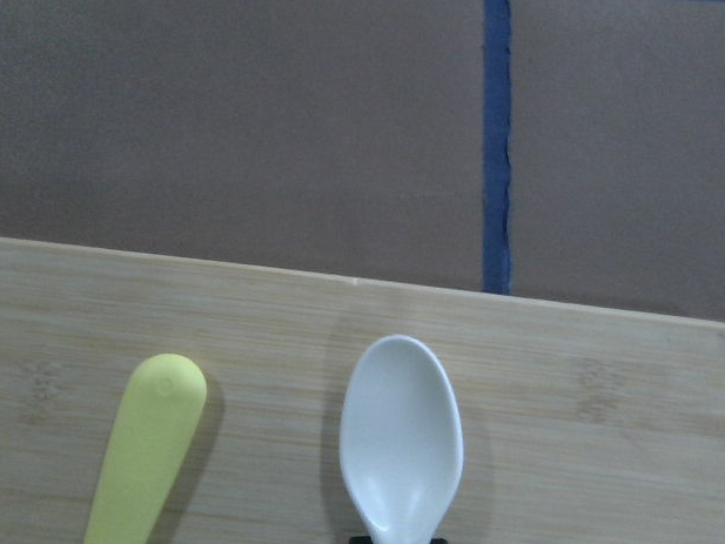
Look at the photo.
Operator: Does the spot at x=414, y=115 lie beyond 360 mm of the camera?
Robot: No.
Operator: please estimate depth for the spot at x=108, y=32
I need it in millimetres.
Robot: The camera's distance to the spot at x=108, y=32 comes out to 192 mm.
Operator: distance from camera to the spot at x=114, y=391 in millimetres?
Robot: The scene depth at the spot at x=114, y=391 is 162 mm.
Operator: Could you figure out which of the spot at x=503, y=529 and the spot at x=695, y=207 is farther away?
Robot: Between the spot at x=695, y=207 and the spot at x=503, y=529, the one that lies farther from the camera is the spot at x=695, y=207.
Operator: Let me know the depth of the spot at x=582, y=508. I need it in millimetres.
Robot: The scene depth at the spot at x=582, y=508 is 160 mm.
Operator: From this vantage point, how far off is the spot at x=474, y=145 in millimetres?
Robot: The scene depth at the spot at x=474, y=145 is 189 mm.
